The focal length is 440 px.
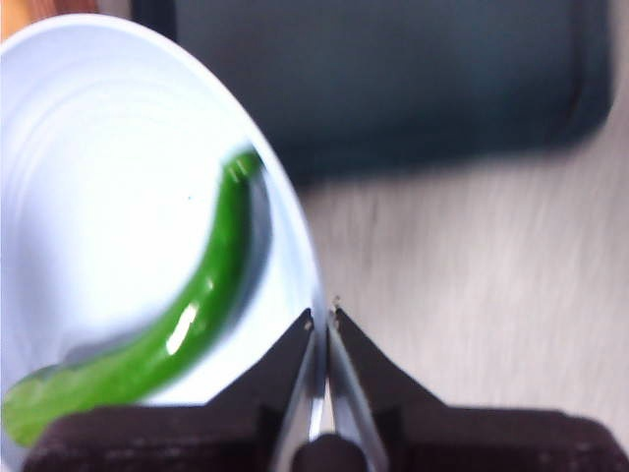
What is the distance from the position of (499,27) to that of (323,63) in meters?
0.09

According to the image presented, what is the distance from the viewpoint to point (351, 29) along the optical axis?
9.48 inches

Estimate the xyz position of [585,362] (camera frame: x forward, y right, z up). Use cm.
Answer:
(20.1, 11.8, -5.8)

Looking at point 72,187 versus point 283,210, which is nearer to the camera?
point 283,210

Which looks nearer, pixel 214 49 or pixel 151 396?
pixel 151 396

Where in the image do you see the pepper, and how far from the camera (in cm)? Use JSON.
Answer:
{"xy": [188, 325], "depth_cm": 16.1}

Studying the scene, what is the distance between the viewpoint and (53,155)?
174mm

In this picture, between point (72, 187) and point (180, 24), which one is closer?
point (72, 187)

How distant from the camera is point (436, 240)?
22.7 cm

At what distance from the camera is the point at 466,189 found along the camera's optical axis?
22.1cm

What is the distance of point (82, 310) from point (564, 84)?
23.1 cm

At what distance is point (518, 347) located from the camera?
8.34 inches

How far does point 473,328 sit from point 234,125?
15.1cm

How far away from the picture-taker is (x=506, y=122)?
0.21 metres

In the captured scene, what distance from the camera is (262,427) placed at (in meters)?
0.06

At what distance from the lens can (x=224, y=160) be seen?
6.05 inches

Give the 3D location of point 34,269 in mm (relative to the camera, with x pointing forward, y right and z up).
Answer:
(187, -121, -15)

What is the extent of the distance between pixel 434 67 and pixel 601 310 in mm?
138
